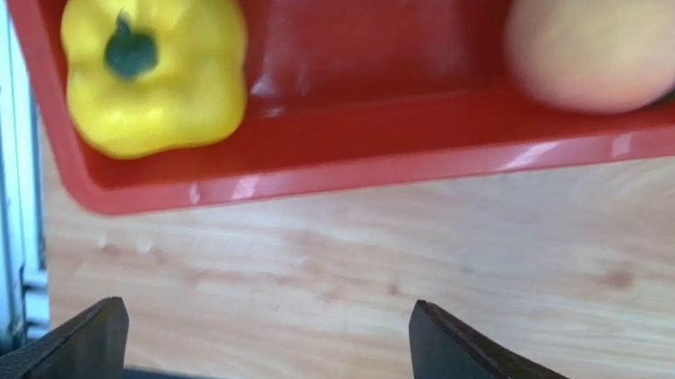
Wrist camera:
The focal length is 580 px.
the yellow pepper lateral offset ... 4.7 centimetres left
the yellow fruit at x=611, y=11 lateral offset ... 12.6 centimetres right
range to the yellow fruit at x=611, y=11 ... 21.4 centimetres
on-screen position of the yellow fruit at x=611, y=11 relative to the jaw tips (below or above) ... above
